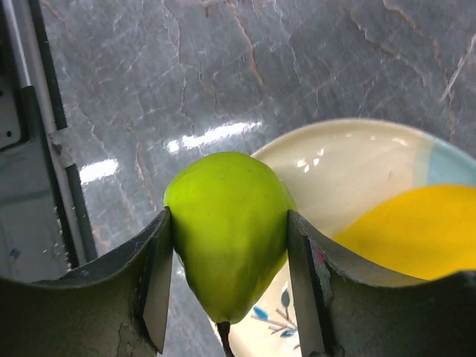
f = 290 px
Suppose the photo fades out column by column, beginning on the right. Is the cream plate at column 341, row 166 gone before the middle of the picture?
yes
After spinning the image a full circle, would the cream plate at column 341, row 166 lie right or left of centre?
right
